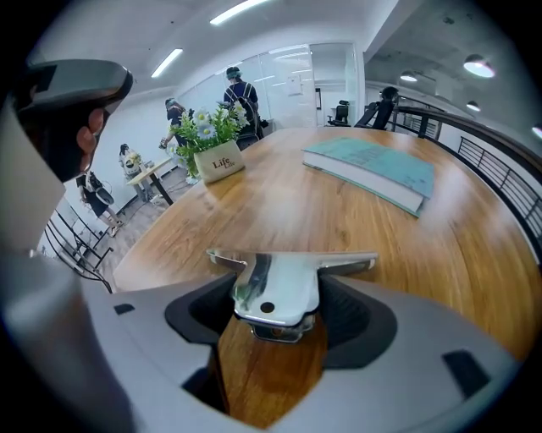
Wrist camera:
Estimate the camera's range to pixel x=304, y=212.
Answer: Its depth is about 16.8 cm.
Estimate the camera's range to pixel x=329, y=167.
Answer: Its depth is about 22.8 cm.
Estimate the camera's range to pixel x=196, y=189.
Answer: Its depth is about 28.3 cm.
